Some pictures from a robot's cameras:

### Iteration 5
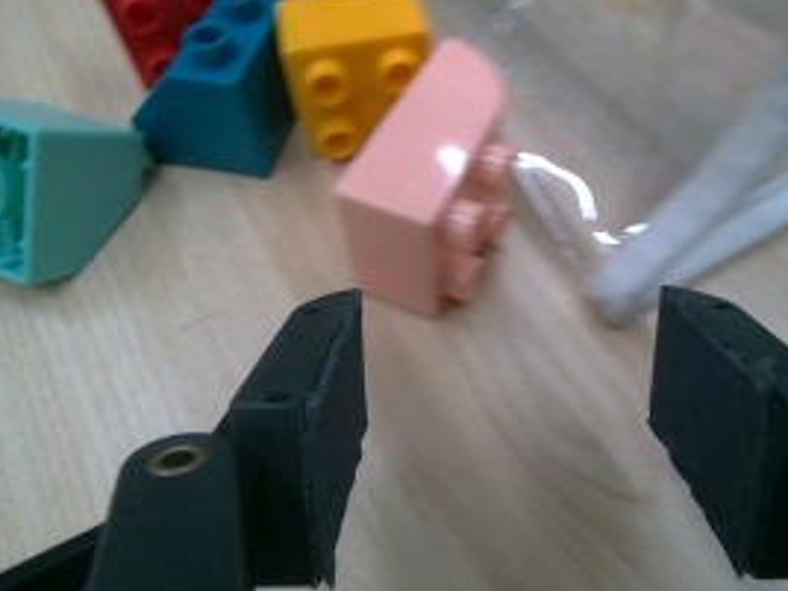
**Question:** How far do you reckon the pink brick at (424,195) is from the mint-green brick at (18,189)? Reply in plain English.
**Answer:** 8.7 centimetres


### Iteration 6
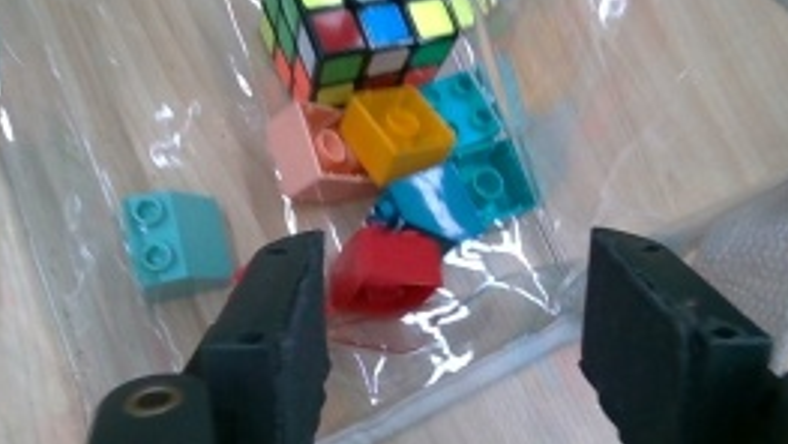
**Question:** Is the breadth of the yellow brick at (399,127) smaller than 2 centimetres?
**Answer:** Nope

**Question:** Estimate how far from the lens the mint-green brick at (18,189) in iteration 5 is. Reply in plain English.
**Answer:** Estimated at 13.1 centimetres.

